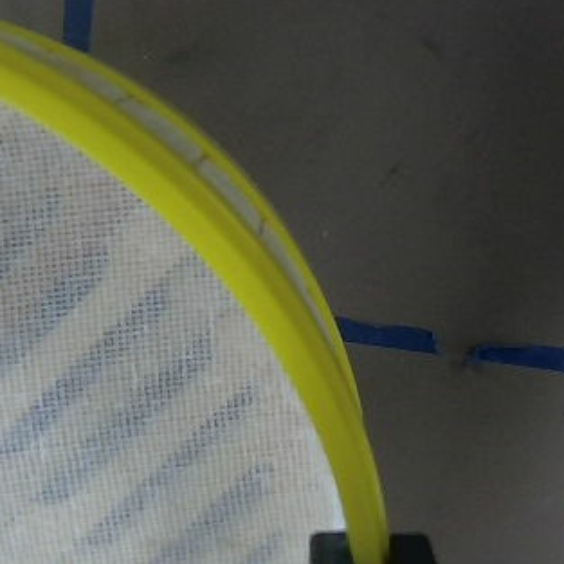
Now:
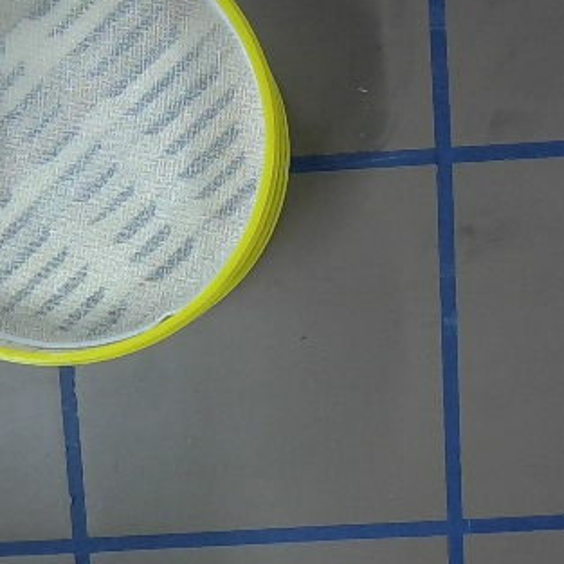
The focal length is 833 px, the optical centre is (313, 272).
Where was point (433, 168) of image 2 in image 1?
hidden
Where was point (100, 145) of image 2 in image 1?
out of view
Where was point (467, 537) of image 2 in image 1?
out of view
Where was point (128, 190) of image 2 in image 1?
out of view
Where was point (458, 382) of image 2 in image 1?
out of view
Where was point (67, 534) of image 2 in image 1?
out of view
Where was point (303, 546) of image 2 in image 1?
out of view
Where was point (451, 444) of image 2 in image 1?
out of view
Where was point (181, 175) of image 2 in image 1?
out of view
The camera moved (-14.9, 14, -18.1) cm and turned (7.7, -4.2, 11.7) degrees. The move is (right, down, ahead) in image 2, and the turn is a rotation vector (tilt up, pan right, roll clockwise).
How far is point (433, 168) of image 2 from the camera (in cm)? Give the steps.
Match in image 1: hidden, so can't triangulate
Depth: about 51.1 cm
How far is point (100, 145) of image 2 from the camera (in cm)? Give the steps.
Match in image 1: out of view, so can't triangulate
Depth: about 42.6 cm
